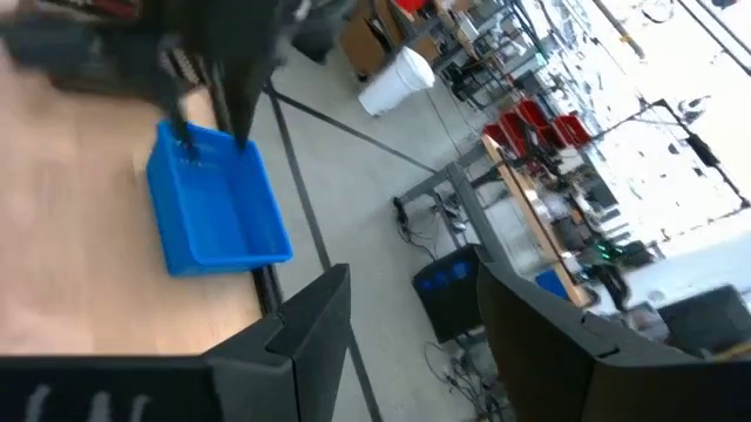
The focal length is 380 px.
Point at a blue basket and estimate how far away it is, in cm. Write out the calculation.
Location: (223, 233)
Opposite edges: (154, 207), (269, 181)
Size in pixels = sqrt((269 - 154)^2 + (207 - 181)^2) = 118 px
Physical size ≈ 11.7 cm
Distance from the camera = focal length * physical size / size in pixels = 380 * 11.7 / 118 = 37.7 cm
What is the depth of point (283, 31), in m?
0.207
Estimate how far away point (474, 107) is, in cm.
556.8
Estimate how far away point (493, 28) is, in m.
4.333
